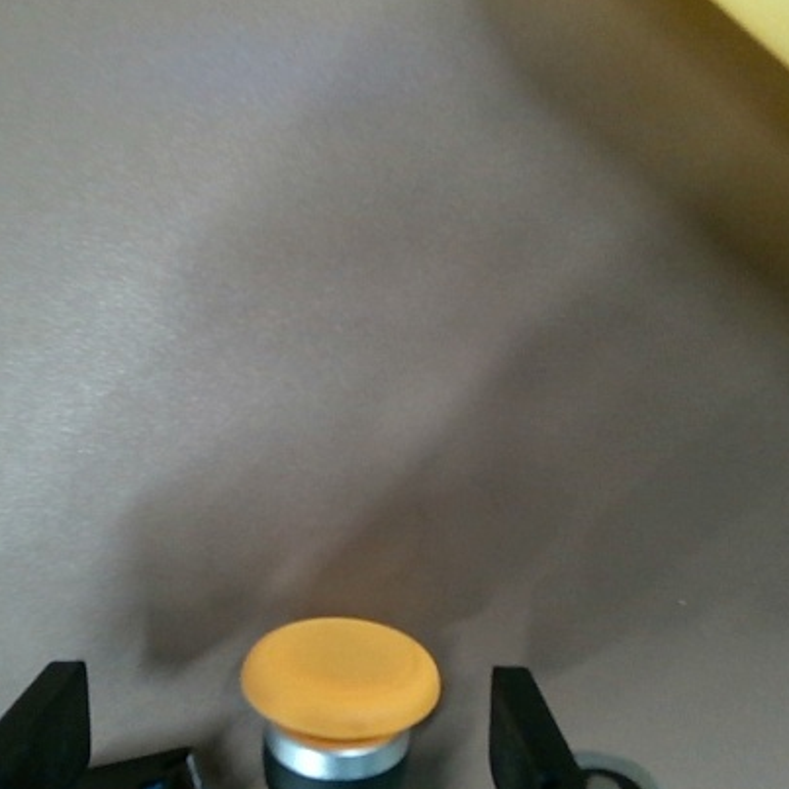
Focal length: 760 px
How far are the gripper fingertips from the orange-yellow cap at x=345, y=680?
2.4cm

